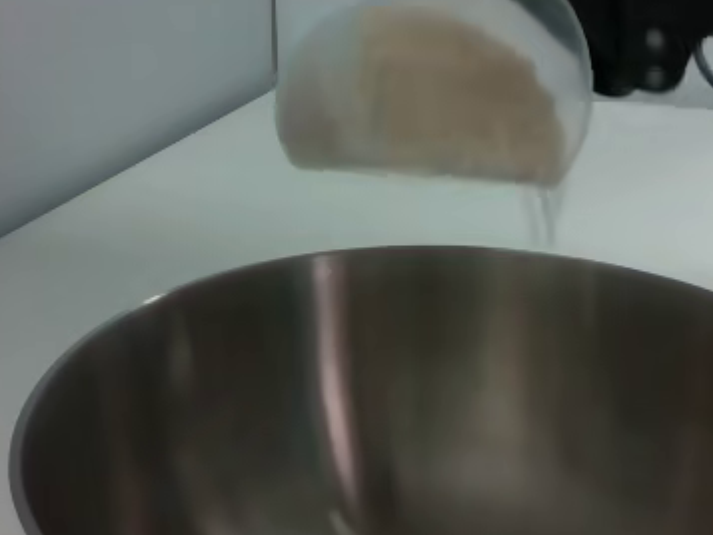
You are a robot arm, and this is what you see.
- Looking at this photo, is the spot at (430, 374) or the spot at (170, 54) farther from where the picture was taken?
= spot at (170, 54)
- Looking at this photo, is the spot at (474, 404) or the spot at (450, 192) farther from where the picture was taken?
= spot at (450, 192)
- Looking at this photo, is the spot at (556, 492) or the spot at (110, 426) farther from where the picture was taken?
= spot at (556, 492)
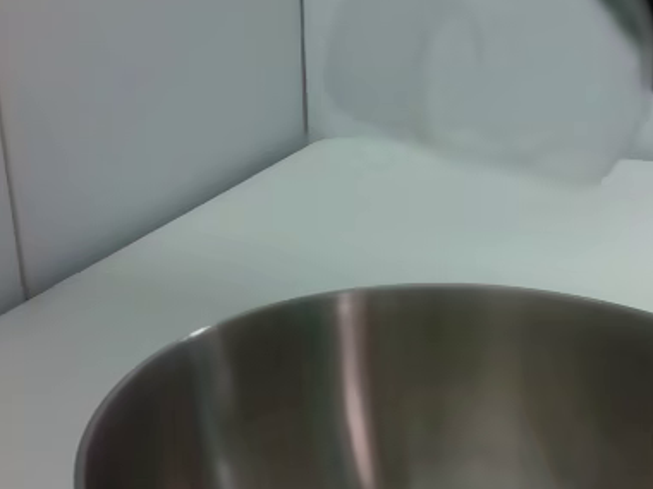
- Looking at this photo, is the spot at (239, 464) or the spot at (48, 482) farther from where the picture was taken?
= spot at (48, 482)
- Looking at this photo, is the spot at (114, 467) or the spot at (399, 340) farther from where the picture was taken?
= spot at (399, 340)
- Looking at this photo, is the spot at (239, 74) or the spot at (628, 366) farther from where the picture was taken?
= spot at (239, 74)
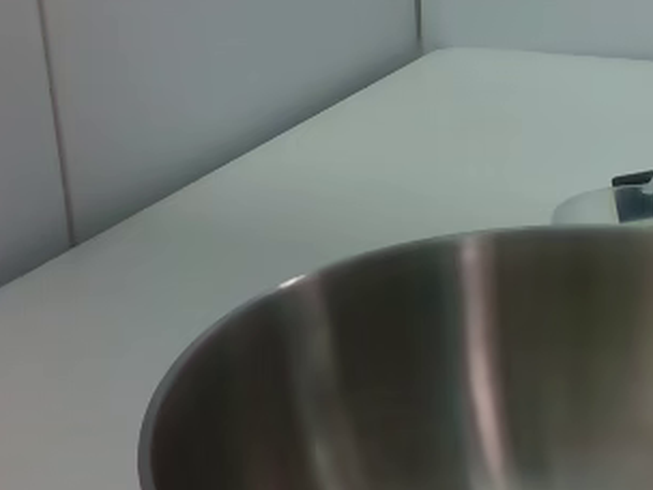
- Looking at this photo, is the spot at (465, 46) or the spot at (310, 467) farther from where the picture was taken?
= spot at (465, 46)
